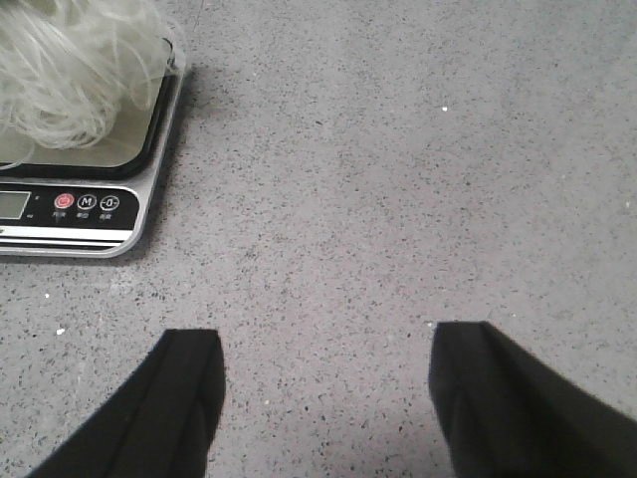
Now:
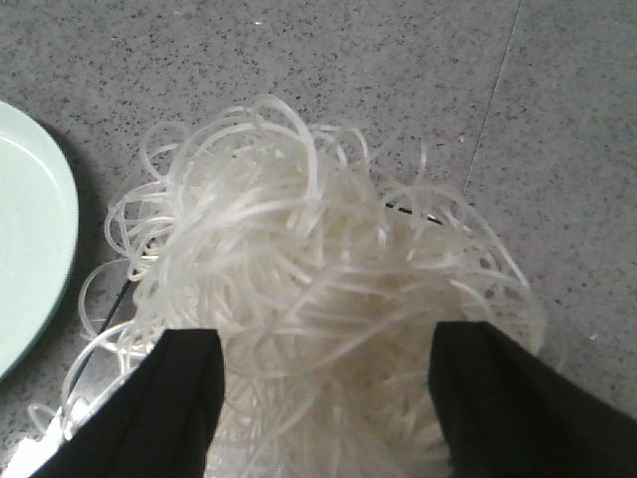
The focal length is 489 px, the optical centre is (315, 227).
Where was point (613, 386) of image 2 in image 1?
[280, 108]
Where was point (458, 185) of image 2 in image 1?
[185, 44]
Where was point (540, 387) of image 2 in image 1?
on the gripper
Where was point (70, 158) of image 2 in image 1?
out of view
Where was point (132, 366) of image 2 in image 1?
out of view
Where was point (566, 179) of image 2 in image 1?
[249, 31]
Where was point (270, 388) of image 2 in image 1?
[28, 46]
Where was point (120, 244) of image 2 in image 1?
out of view
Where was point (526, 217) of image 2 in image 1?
[226, 50]
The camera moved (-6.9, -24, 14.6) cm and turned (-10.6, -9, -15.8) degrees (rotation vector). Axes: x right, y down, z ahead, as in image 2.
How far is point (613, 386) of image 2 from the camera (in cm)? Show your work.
In image 1: (280, 108)
Lens distortion: small
Without the rotation = (280, 108) rotated by (10.6, 9, 15.8) degrees = (406, 12)
Disparity in y = 12 − 386 = -374 px
Pixels from centre = 12 − 227 = -215 px
Depth = (focal length × move down − pixels from centre × move ahead) ÷ disparity = (489 × (-24) − (-215) × 14.6) ÷ (-374) = (-11736 − (-3139)) ÷ (-374) = -8597 ÷ (-374) = 23.0 cm
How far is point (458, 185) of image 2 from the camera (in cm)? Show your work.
In image 1: (185, 44)
Lens distortion: small
Without the rotation = (185, 44) rotated by (10.6, 9, 15.8) degrees = (326, -83)
Disparity in y = -83 − 185 = -268 px
Pixels from centre = -83 − 227 = -310 px
Depth = (focal length × move down − pixels from centre × move ahead) ÷ disparity = (489 × (-24) − (-310) × 14.6) ÷ (-268) = (-11736 − (-4526)) ÷ (-268) = -7210 ÷ (-268) = 26.9 cm
